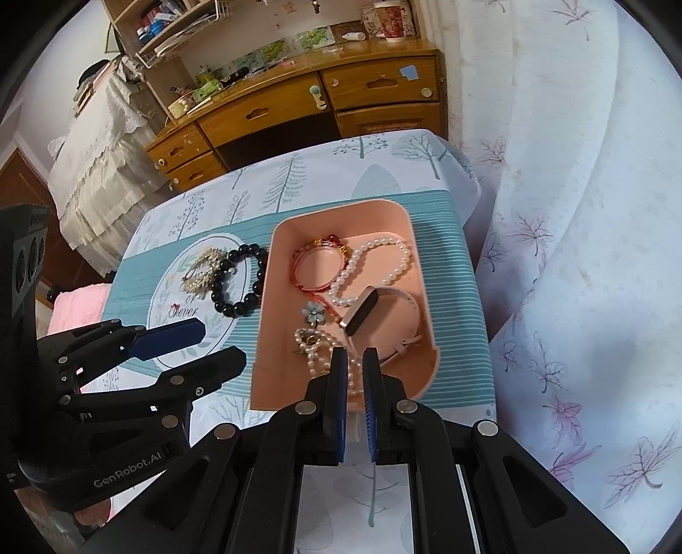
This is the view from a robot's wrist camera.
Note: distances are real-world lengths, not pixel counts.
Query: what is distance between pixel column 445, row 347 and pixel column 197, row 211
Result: 45.4 cm
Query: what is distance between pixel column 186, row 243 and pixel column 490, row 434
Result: 45.2 cm
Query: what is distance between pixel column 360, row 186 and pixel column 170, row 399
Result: 30.5 cm
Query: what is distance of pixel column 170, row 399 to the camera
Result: 8.6 cm
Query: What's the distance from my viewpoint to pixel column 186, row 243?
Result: 36.3 cm
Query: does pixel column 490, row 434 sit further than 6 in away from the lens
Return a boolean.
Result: False
